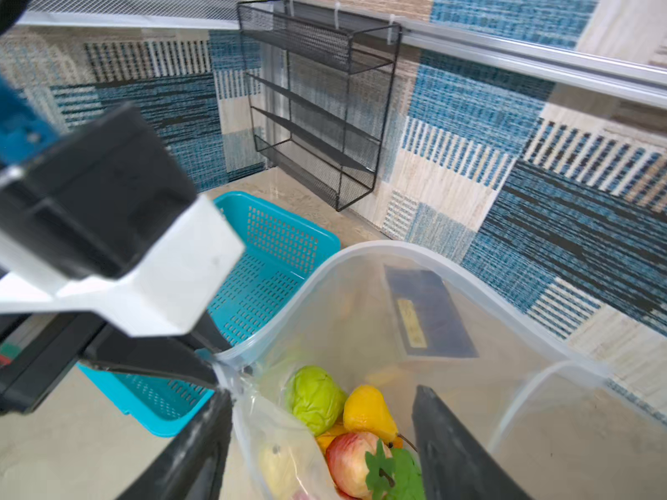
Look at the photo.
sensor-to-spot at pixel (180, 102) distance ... 65.9 cm
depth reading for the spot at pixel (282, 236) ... 54.4 cm
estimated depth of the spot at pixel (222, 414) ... 8.6 cm
